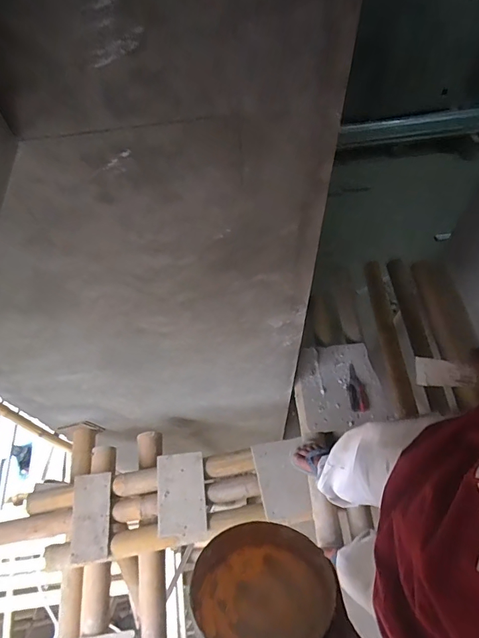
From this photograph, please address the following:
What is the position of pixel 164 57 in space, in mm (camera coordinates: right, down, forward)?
(-89, -312, 474)

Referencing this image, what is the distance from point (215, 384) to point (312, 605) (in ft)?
3.44

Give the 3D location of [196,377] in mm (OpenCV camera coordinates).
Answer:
(-146, 198, 1357)

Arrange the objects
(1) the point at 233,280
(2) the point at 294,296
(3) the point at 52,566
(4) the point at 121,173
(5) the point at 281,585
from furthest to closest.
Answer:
1. (3) the point at 52,566
2. (2) the point at 294,296
3. (1) the point at 233,280
4. (4) the point at 121,173
5. (5) the point at 281,585

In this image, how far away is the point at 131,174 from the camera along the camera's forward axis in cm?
59.9

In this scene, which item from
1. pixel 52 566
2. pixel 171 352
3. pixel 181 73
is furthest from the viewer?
pixel 52 566

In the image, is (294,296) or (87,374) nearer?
(294,296)

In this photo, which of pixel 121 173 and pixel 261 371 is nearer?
pixel 121 173

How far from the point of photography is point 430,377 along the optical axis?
2.268 feet

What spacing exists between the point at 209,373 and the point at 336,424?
19.45 inches

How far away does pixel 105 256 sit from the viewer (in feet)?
2.44

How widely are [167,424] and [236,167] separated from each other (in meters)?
1.37

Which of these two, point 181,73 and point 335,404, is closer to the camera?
point 181,73

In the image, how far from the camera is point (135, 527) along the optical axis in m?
1.35

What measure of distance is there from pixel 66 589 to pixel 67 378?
2.269ft

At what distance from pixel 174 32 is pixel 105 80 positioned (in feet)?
0.33

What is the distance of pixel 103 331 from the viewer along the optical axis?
3.335 feet

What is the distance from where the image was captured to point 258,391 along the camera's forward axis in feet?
5.12

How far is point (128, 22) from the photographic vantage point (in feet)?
1.43

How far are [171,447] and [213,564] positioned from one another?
1696 millimetres

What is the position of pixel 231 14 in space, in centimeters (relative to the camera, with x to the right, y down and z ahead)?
(-0.9, -34.6, 45.2)

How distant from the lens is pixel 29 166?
0.57 metres

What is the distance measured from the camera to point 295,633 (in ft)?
1.27
